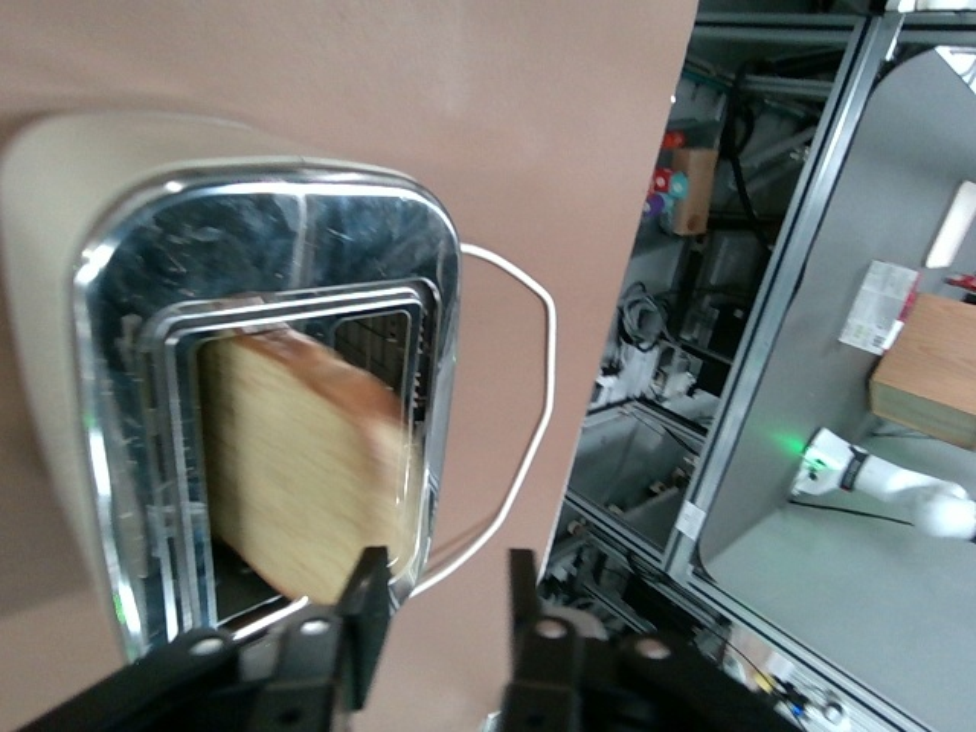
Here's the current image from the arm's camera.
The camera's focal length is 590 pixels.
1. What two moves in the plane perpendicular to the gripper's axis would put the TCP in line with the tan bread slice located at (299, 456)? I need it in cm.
left 4.7 cm / up 3.1 cm
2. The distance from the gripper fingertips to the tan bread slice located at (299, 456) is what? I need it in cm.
5.9 cm
